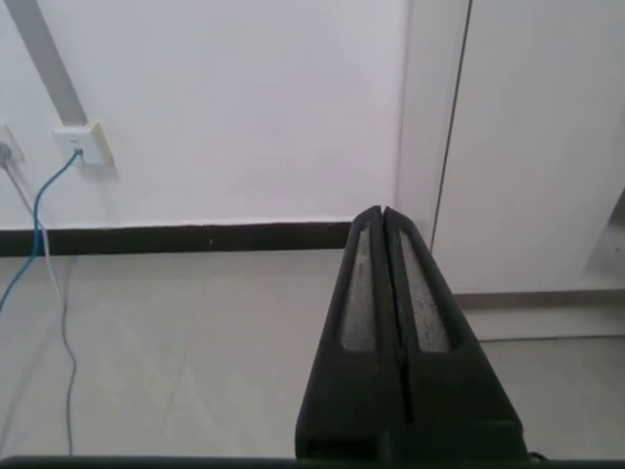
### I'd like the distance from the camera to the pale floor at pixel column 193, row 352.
625 mm

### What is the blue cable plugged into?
The blue cable is plugged into a white wall socket.

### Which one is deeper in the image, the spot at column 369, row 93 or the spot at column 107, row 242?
The spot at column 107, row 242

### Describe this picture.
A black two-fingered gripper with its fingers closed points toward a white wall and a pale tiled floor, with cables hanging from wall sockets on the left.

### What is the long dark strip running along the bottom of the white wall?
A black baseboard

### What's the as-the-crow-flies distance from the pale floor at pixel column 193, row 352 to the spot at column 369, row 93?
447 mm

